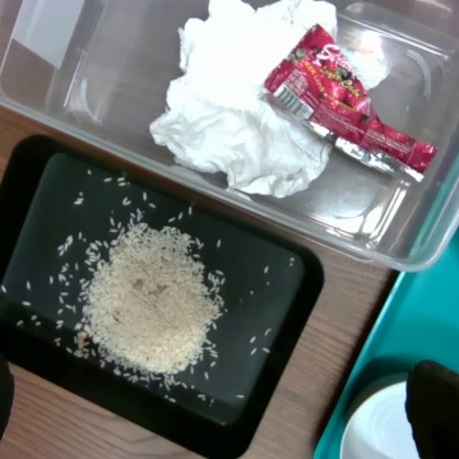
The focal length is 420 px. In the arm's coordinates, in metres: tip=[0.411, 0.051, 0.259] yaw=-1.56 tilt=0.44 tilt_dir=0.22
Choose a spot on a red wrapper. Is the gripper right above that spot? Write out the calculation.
Red wrapper: pixel (314, 84)
Spot straight below the gripper: (240, 263)
Error right in the image ≈ 0.055 m
Error up in the image ≈ 0.140 m
Image right, in the arm's axes = (cos(yaw), sin(yaw)) = (cos(-1.56), sin(-1.56)) = (0.011, -1.000)
Image up, in the arm's axes = (-sin(yaw), cos(yaw)) = (1.000, 0.011)
Move = error right * image right + error up * image up = 0.055 * (0.011, -1.000) + 0.140 * (1.000, 0.011) = (0.141, -0.053) m
New position = tip + move = (0.411, 0.051) + (0.141, -0.053) = (0.552, -0.002) m
Length of the move = sqrt(0.141^2 + (-0.053)^2) = 0.151 m
Lined up (within 0.02 m)? 0.151 >= 0.02, so no
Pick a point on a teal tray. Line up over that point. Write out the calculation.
Teal tray: pixel (449, 323)
Spot straight below the gripper: (240, 263)
Error right in the image ≈ 0.172 m
Error up in the image ≈ -0.045 m
Image right, in the arm's axes = (cos(yaw), sin(yaw)) = (cos(-1.56), sin(-1.56)) = (0.011, -1.000)
Image up, in the arm's axes = (-sin(yaw), cos(yaw)) = (1.000, 0.011)
Move = error right * image right + error up * image up = 0.172 * (0.011, -1.000) + (-0.045) * (1.000, 0.011) = (-0.043, -0.172) m
New position = tip + move = (0.411, 0.051) + (-0.043, -0.172) = (0.368, -0.121) m
Length of the move = sqrt((-0.043)^2 + (-0.172)^2) = 0.177 m
Already lined up (within 0.02 m)? 0.177 >= 0.02, so no
